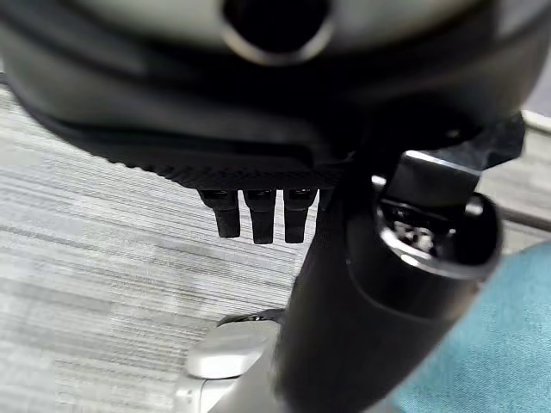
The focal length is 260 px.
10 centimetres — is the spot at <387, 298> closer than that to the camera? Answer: yes
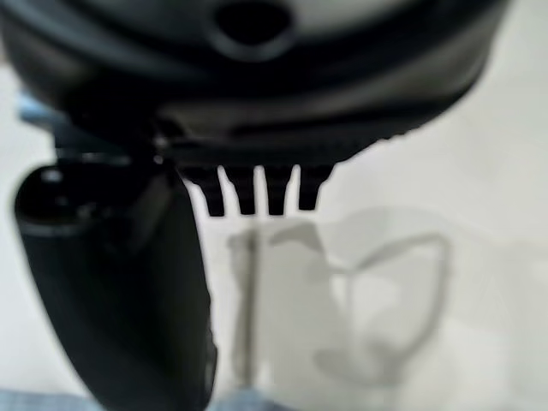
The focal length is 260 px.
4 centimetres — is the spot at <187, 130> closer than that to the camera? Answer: no
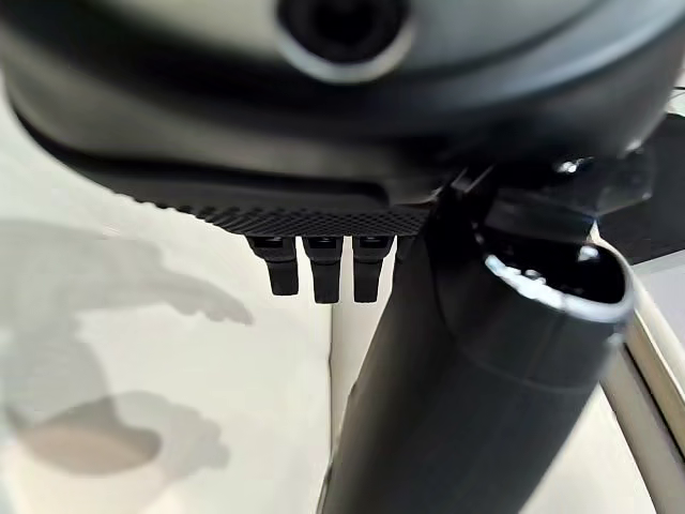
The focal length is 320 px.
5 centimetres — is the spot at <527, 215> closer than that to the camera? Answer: no
